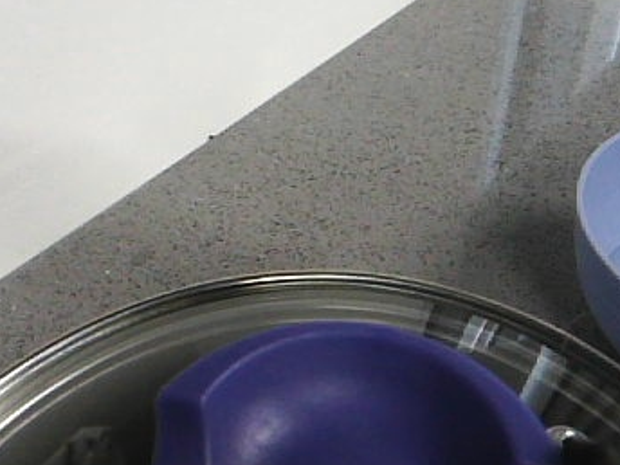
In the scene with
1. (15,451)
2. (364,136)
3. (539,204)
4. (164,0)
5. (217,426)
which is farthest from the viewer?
(364,136)

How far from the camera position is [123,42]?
411 mm

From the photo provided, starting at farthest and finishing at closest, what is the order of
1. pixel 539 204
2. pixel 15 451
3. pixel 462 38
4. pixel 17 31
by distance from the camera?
pixel 462 38, pixel 539 204, pixel 17 31, pixel 15 451

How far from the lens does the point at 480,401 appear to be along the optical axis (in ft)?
0.412

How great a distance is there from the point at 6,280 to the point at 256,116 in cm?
17.0

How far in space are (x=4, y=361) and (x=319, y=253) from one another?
148mm

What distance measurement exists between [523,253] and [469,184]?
0.056 metres

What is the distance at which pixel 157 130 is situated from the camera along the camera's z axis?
45.7cm

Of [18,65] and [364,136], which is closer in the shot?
[18,65]

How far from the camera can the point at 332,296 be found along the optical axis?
212 mm

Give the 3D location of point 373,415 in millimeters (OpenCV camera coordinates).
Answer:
(9, 27, 129)

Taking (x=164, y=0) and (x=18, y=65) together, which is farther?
(x=164, y=0)

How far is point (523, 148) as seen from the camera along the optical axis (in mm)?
490

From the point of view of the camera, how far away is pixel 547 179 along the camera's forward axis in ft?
1.541

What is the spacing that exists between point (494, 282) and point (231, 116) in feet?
0.598

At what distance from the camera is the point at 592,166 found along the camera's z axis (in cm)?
37.2

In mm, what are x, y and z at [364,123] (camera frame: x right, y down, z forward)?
(31, -62, 506)

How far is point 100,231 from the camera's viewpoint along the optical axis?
437 mm

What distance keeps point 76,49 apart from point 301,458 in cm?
30.4

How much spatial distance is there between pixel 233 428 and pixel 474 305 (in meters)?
0.100

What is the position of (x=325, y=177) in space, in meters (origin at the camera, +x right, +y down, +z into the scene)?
(0.008, -0.029, 0.470)

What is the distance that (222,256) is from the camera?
0.425 metres

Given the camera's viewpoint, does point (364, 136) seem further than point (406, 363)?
Yes
